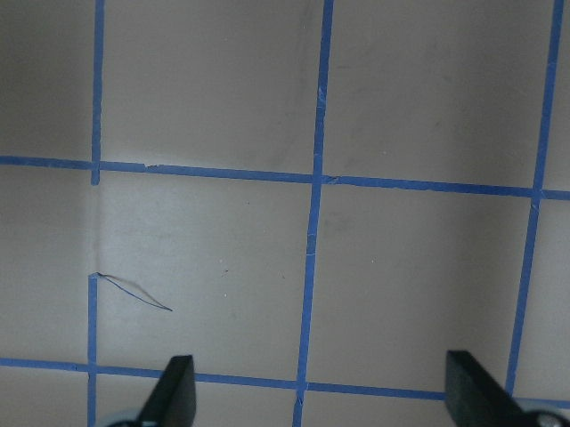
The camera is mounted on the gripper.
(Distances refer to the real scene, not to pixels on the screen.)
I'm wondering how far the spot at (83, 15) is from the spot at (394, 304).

Approximately 18.3 inches.

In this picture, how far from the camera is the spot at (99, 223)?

It's roughly 18.4 inches from the lens.

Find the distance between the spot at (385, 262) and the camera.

I'd say 18.2 inches.

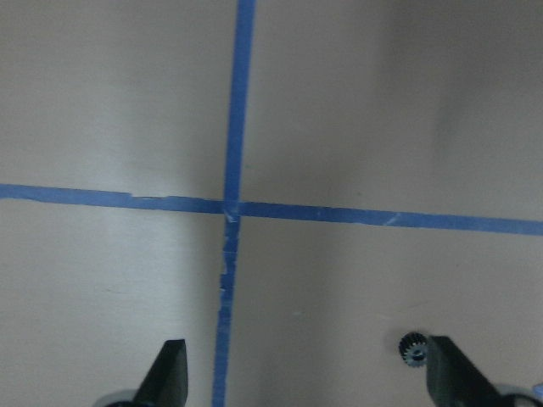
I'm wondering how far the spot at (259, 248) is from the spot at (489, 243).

Approximately 6.0 inches.

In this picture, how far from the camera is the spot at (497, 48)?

It's roughly 8.9 inches from the lens.

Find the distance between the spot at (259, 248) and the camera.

I'd say 10.2 inches.

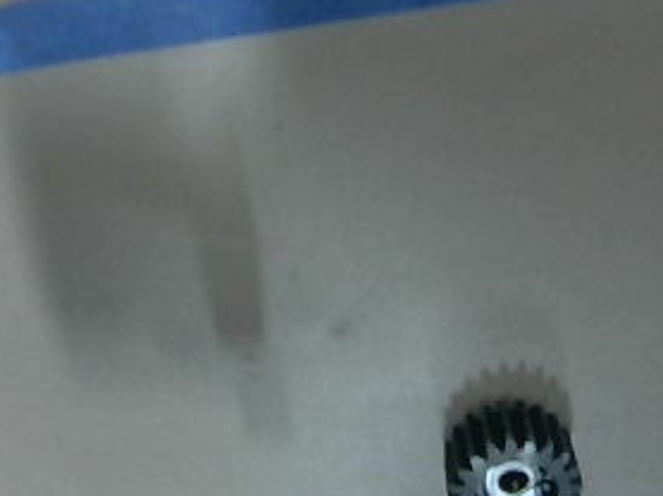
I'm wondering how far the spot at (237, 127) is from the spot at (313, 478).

Approximately 2.5 inches.

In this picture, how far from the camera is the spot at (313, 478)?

It's roughly 7.4 inches from the lens.

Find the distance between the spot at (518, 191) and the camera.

I'd say 6.5 inches.

